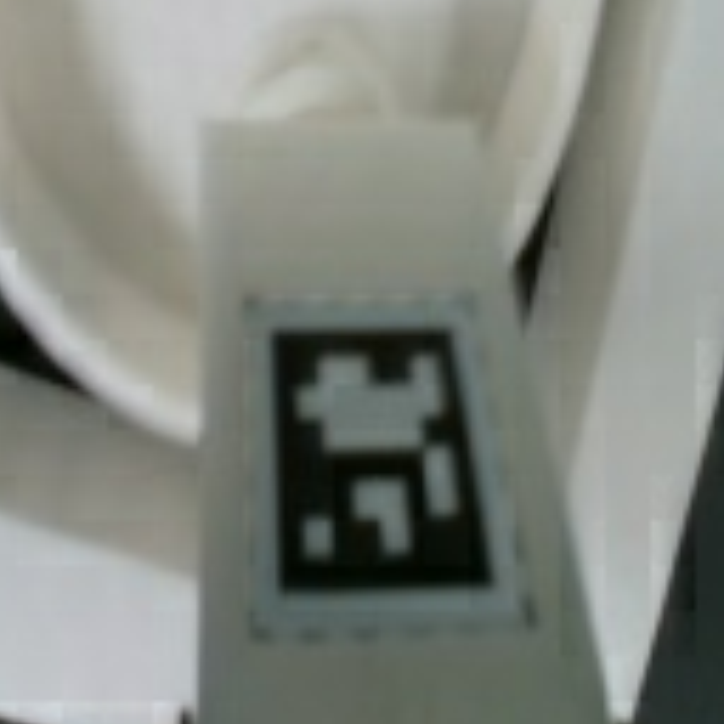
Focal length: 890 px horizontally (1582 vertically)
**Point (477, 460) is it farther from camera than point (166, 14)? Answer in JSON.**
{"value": false}

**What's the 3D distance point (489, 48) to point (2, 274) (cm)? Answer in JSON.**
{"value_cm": 8.0}

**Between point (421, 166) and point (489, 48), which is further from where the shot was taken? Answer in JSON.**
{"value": "point (489, 48)"}

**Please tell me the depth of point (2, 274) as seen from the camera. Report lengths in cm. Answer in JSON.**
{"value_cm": 12.9}

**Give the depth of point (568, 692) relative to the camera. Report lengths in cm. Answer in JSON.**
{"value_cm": 7.3}

